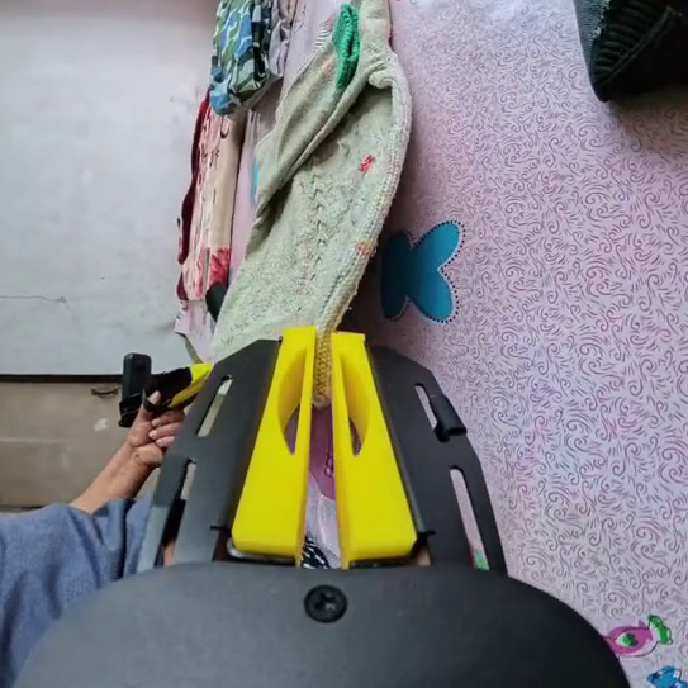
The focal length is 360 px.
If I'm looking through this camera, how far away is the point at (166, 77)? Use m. 1.887 m
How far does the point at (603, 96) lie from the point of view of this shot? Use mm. 148 mm
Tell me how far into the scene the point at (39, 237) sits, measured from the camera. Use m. 1.662 m
